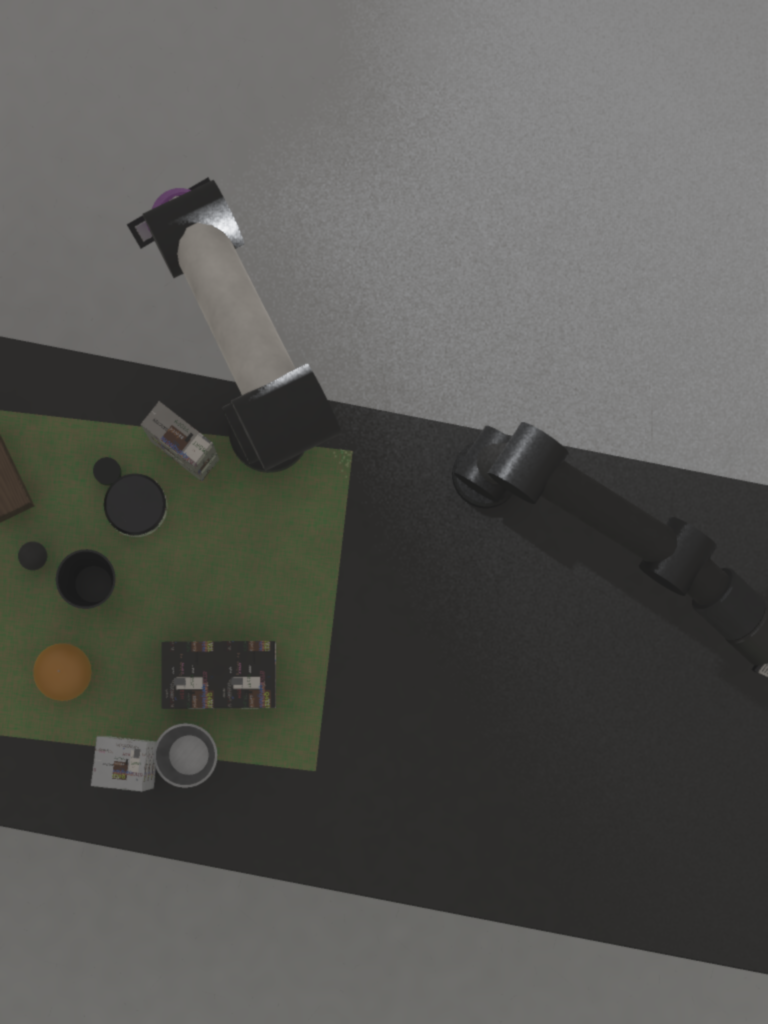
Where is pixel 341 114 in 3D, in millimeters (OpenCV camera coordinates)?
(-75, -697, 4078)

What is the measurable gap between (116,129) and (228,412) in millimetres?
1175

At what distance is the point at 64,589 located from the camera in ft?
10.201

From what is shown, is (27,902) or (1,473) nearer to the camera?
(1,473)

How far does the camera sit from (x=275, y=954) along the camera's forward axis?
3934 millimetres

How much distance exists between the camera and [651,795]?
10.426 ft

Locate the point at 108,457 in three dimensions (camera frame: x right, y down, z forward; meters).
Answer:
(-0.377, -0.075, 3.186)

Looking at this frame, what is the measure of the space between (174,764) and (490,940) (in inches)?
38.85

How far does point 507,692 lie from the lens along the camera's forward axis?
125.47 inches

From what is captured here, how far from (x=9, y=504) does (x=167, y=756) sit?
0.403 meters

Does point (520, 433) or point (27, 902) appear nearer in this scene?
point (520, 433)

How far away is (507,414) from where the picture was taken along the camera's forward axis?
13.230 ft

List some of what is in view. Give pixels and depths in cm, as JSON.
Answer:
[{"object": "can", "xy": [135, 505], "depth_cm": 316.5}, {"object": "box", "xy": [218, 674], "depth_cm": 311.5}]

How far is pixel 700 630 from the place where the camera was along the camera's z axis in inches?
126.03

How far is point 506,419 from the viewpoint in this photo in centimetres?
403.2

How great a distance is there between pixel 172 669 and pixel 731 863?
2.642ft

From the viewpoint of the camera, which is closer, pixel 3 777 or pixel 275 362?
pixel 275 362

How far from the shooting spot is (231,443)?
317.9 centimetres
